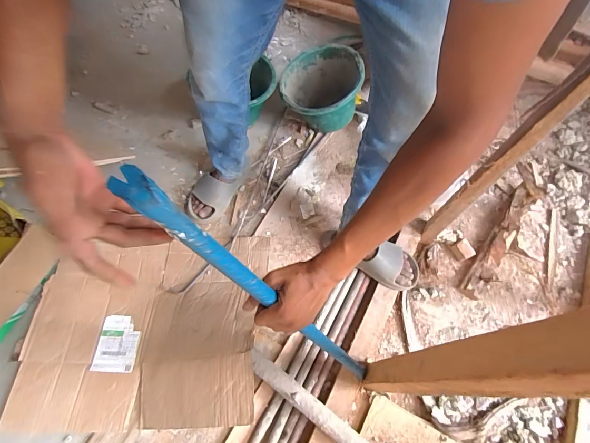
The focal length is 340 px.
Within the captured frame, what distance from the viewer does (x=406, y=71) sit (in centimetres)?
52.5

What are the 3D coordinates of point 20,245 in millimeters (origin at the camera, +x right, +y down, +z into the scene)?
(-605, 53, 745)

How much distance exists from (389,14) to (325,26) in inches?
44.92

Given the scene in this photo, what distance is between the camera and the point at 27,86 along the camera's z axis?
0.310m

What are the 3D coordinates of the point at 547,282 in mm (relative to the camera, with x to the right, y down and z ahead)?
(755, 183, 1009)

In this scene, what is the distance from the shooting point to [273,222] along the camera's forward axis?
1.033 meters

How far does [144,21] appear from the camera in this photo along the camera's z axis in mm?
1385

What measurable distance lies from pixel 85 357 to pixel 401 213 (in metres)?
0.847

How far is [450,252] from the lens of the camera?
1027 mm

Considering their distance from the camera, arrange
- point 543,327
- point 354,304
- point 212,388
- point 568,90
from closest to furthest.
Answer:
point 543,327
point 568,90
point 212,388
point 354,304

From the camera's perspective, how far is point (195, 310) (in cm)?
88.5

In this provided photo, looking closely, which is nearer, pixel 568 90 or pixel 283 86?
pixel 568 90

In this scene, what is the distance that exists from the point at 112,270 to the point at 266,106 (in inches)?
39.83

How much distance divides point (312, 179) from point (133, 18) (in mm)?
1022

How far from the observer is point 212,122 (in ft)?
2.642

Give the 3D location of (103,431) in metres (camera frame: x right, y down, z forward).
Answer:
(-0.428, 0.469, 0.755)

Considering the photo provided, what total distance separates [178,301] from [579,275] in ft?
3.859

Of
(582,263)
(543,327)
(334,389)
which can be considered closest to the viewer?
(543,327)

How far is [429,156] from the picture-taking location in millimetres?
337

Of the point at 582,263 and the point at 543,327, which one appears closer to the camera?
the point at 543,327

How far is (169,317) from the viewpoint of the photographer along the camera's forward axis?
89.1cm

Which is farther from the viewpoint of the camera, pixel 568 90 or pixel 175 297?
pixel 175 297

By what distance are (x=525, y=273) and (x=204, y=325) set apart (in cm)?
94.6
